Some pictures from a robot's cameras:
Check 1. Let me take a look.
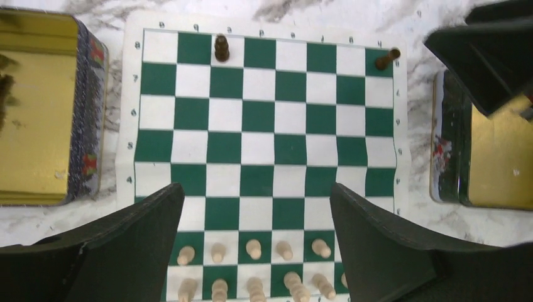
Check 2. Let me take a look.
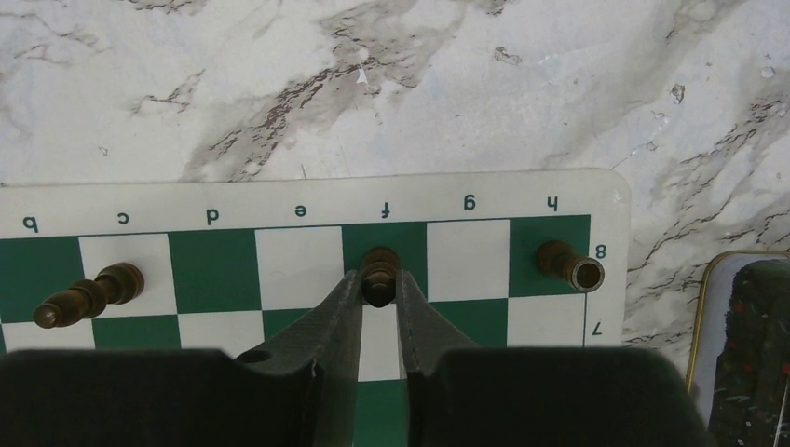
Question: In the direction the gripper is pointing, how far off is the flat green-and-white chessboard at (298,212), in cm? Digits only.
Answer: 3.6

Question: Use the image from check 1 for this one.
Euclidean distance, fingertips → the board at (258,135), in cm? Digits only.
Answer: 16.4

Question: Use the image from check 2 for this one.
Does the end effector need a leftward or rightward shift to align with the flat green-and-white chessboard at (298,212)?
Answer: left

